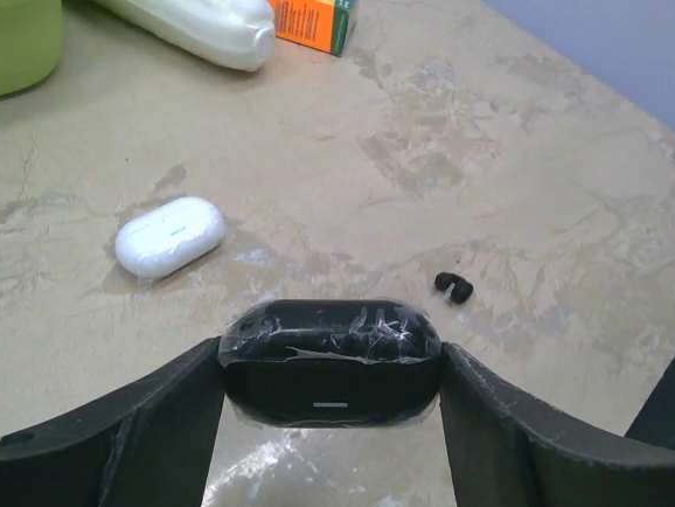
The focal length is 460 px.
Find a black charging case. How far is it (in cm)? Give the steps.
Position in the image: (308, 362)
Opposite edges: (222, 363), (440, 363)
Size in the image = 440 - 222 = 218 px
Actual size: about 6.2 cm
Distance from the camera = focal length * actual size / size in the image = 460 * 6.2 / 218 = 13.1 cm
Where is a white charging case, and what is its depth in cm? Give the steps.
Position in the image: (181, 230)
Opposite edges: (119, 262), (219, 213)
Size in the image = sqrt((219 - 119)^2 + (262 - 213)^2) = 111 px
Actual size: about 6.6 cm
Distance from the camera = focal length * actual size / size in the image = 460 * 6.6 / 111 = 27.4 cm
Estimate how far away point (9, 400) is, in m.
0.220
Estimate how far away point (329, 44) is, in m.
0.456
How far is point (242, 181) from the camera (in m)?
0.342
